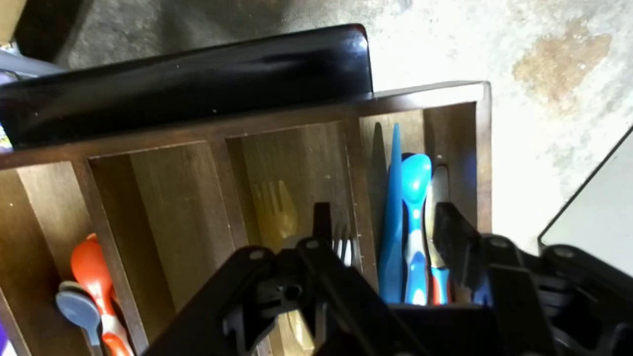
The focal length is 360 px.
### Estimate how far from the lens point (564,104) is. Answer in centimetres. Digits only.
93.6

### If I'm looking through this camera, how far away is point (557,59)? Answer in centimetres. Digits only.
90.7

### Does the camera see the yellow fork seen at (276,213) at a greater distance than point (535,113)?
No.

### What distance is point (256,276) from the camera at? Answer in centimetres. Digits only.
10.7

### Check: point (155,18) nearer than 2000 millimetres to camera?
Yes.

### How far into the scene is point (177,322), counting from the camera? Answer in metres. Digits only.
0.088

